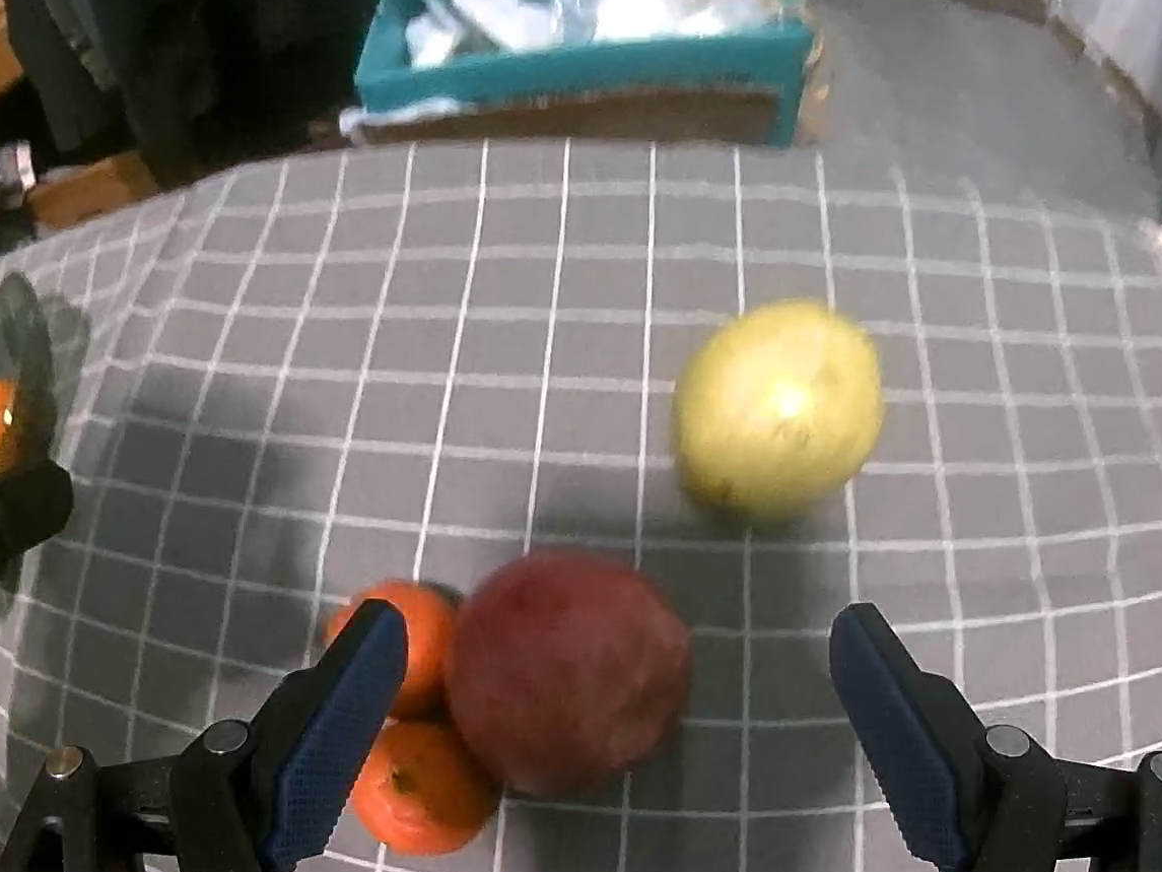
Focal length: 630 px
Q: If things can only be pushed rightward in the camera's view, which of the yellow fruit at pixel x=778, y=402 or the small orange at pixel x=423, y=796 should be pushed to widen the gap between them?
A: The yellow fruit.
Q: Imagine looking back at the camera from the far side of the scene. Would the yellow fruit at pixel x=778, y=402 be on your right or left compared to the small orange at pixel x=423, y=796?
A: Left.
